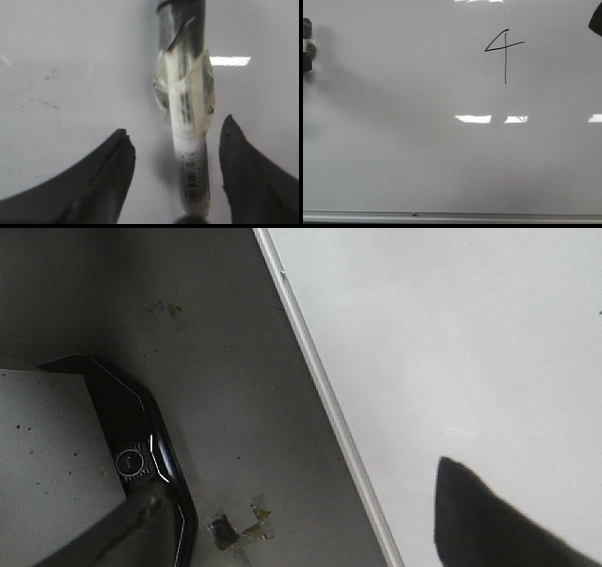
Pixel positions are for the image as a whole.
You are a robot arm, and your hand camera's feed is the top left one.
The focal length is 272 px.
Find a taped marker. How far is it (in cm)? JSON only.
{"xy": [183, 99], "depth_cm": 10.8}
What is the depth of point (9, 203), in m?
0.065
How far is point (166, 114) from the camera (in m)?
0.118
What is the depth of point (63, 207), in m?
0.062
